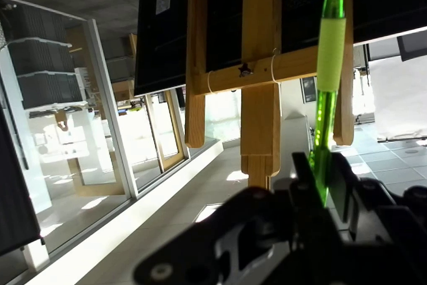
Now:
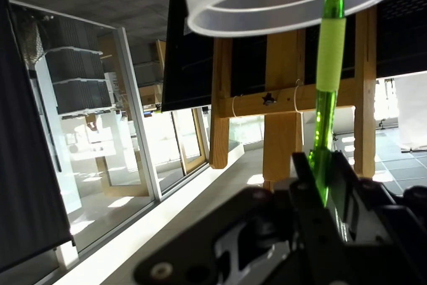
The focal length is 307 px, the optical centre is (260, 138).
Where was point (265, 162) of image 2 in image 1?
[242, 137]
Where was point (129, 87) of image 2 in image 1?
[101, 82]
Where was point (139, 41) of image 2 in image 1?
[111, 35]
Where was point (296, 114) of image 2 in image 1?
[274, 85]
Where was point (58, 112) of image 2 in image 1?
[24, 106]
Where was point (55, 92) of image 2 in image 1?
[20, 85]
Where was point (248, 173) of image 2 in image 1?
[227, 170]
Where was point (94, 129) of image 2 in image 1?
[66, 129]
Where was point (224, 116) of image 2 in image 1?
[199, 92]
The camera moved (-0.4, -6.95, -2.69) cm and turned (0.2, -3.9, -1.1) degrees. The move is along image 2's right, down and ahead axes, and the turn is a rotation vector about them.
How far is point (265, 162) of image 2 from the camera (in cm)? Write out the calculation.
Match in image 1: (242, 137)
Lens distortion: small
Corrected for the turn = (242, 137) rotated by (-0.2, 3.9, 1.1) degrees = (263, 138)
Shift in y = 138 − 162 = -24 px
Pixels from centre = 138 − 138 = 0 px
Depth = (focal length × move down − pixels from centre × move ahead) / shift = (307 × (-6.95) − 0 × (-2.69)) / (-24) = (-2133.65 − 0) / (-24) = -2133.65 / (-24) = 88.9 cm
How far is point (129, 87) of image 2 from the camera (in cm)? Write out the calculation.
Match in image 1: (101, 82)
Lens distortion: small
Corrected for the turn = (101, 82) rotated by (-0.2, 3.9, 1.1) degrees = (128, 82)
Shift in y = 82 − 87 = -5 px, too small to triangulate
Depth by eye ≈ 452.6 cm
